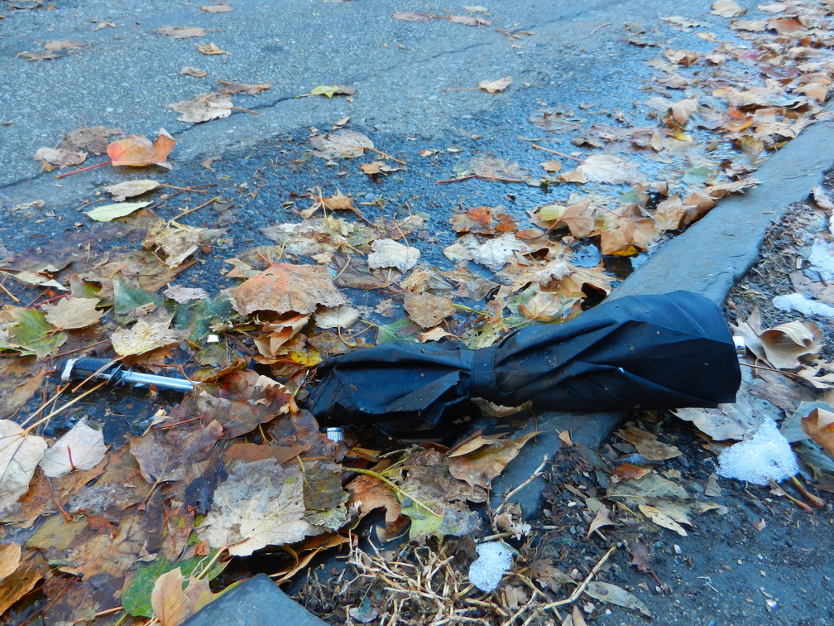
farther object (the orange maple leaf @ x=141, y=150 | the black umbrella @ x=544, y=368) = orange maple leaf
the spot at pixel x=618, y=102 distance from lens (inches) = 45.5
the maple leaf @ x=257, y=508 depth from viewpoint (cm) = 52.5
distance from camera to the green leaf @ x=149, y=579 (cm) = 49.7
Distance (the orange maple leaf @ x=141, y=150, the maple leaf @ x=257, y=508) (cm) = 55.0
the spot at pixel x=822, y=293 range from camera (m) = 0.727
